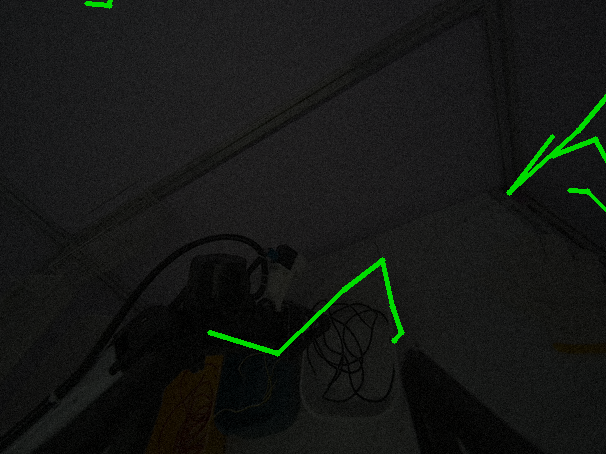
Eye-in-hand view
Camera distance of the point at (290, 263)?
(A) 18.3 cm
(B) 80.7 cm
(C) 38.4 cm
(C) 38.4 cm
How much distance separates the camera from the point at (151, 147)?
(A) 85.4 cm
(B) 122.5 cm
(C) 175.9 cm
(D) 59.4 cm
(D) 59.4 cm
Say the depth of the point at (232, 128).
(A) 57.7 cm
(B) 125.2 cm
(A) 57.7 cm
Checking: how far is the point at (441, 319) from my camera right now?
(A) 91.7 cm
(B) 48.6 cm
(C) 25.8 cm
(B) 48.6 cm
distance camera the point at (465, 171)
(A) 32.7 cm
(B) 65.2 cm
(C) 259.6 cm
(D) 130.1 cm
(B) 65.2 cm
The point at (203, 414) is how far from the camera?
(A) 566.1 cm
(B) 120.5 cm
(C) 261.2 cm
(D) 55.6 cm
(D) 55.6 cm
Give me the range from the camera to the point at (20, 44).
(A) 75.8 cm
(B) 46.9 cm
(B) 46.9 cm
